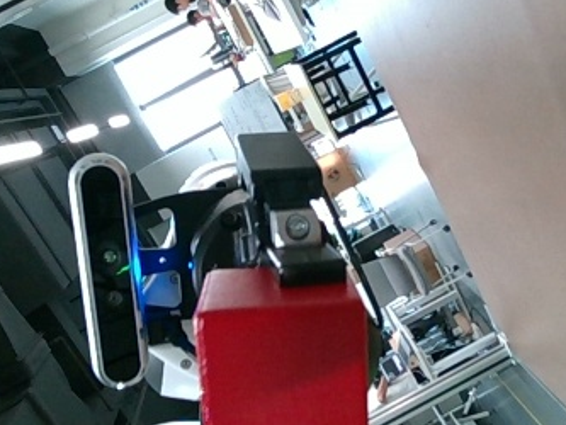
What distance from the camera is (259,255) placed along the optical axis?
0.977 ft

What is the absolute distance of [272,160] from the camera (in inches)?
12.24

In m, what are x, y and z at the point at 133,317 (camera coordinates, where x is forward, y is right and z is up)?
(0.351, -0.078, -0.055)

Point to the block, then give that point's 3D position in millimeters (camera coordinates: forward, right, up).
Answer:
(283, 362), at (247, 0, -57)

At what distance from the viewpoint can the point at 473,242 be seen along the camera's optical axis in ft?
4.222

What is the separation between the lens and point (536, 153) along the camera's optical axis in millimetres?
753

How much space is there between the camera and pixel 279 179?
0.299 metres

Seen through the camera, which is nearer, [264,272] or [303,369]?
[303,369]

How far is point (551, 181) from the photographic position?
2.448ft

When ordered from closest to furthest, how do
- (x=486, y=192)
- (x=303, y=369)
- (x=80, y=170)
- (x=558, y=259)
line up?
(x=303, y=369), (x=80, y=170), (x=558, y=259), (x=486, y=192)

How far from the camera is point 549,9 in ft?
1.864

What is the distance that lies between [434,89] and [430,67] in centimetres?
5.1

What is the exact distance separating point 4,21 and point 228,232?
44.65 inches

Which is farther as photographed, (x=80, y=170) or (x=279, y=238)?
(x=80, y=170)

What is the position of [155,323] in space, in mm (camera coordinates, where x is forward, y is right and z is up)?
(369, -70, -62)

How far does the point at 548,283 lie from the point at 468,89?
315mm

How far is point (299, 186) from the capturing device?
29.9 centimetres

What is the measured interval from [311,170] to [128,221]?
0.339 feet
